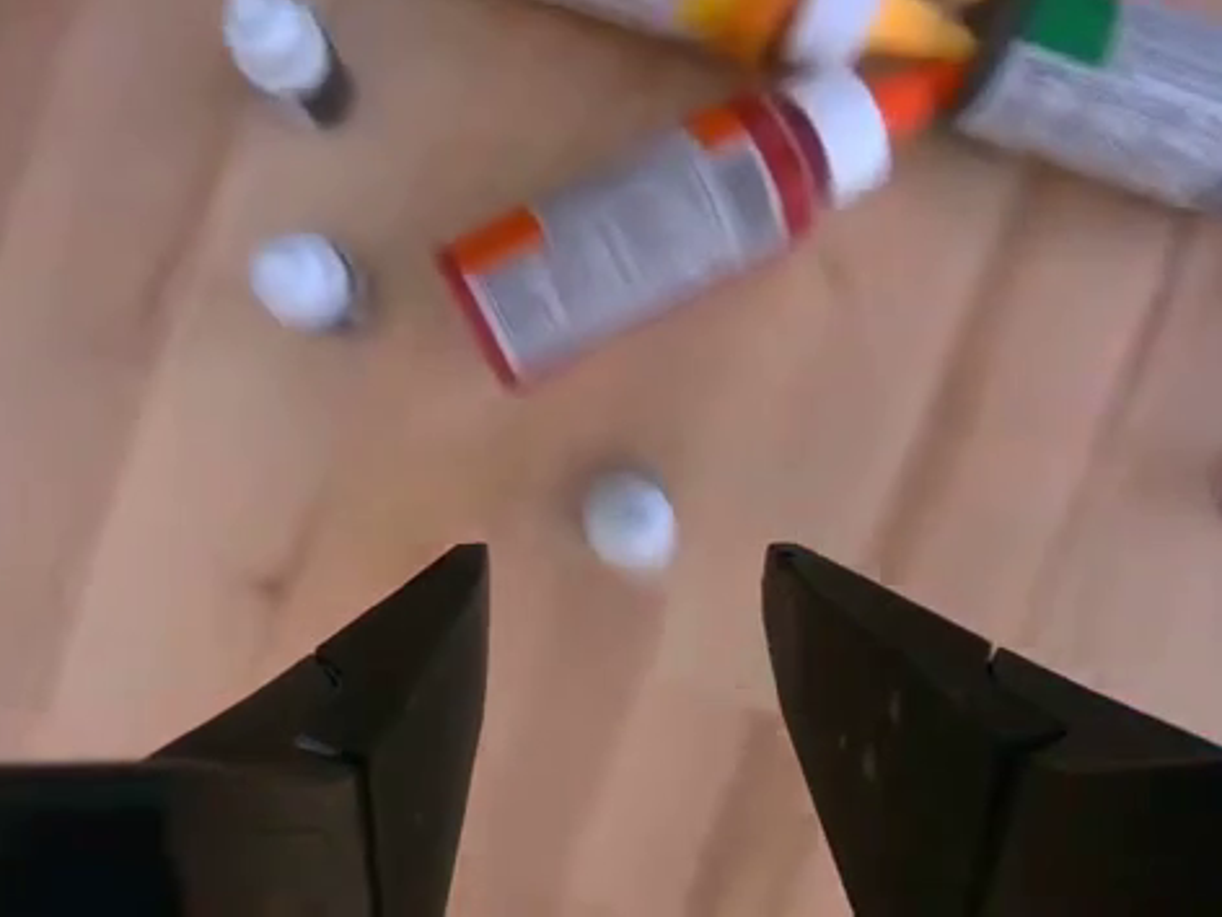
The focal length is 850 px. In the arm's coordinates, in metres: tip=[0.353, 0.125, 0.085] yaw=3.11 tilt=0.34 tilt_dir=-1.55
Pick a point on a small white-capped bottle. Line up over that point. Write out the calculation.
Small white-capped bottle: pixel (627, 521)
Going straight down, the gripper lands at: (621, 521)
Gap right in the picture: about 0.002 m
Gap up in the picture: about 0.000 m
Picture right, in the arm's axes = (cos(yaw), sin(yaw)) = (cos(3.11), sin(3.11)) = (-1.000, 0.032)
Picture up, in the arm's axes = (-sin(yaw), cos(yaw)) = (-0.032, -1.000)
Move = gap right * picture right + gap up * picture up = 0.002 * (-1.000, 0.032) + 0.000 * (-0.032, -1.000) = (-0.002, 0.000) m
Goal = tip + move = (0.353, 0.125) + (-0.002, 0.000) = (0.351, 0.125) m
Distance to move = sqrt((-0.002)^2 + 0.000^2) = 0.002 m
Lined up before the move (within 0.02 m)? 0.002 < 0.02, so yes
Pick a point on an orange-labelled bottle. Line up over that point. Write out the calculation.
Orange-labelled bottle: pixel (635, 224)
Going straight down, the gripper lands at: (621, 521)
Gap right in the picture: about 0.001 m
Gap up in the picture: about 0.061 m
Picture right, in the arm's axes = (cos(yaw), sin(yaw)) = (cos(3.11), sin(3.11)) = (-1.000, 0.032)
Picture up, in the arm's axes = (-sin(yaw), cos(yaw)) = (-0.032, -1.000)
Move = gap right * picture right + gap up * picture up = 0.001 * (-1.000, 0.032) + 0.061 * (-0.032, -1.000) = (-0.003, -0.061) m
Goal = tip + move = (0.353, 0.125) + (-0.003, -0.061) = (0.350, 0.064) m
Distance to move = sqrt((-0.003)^2 + (-0.061)^2) = 0.061 m
Lined up before the move (within 0.02 m)? 0.061 >= 0.02, so no
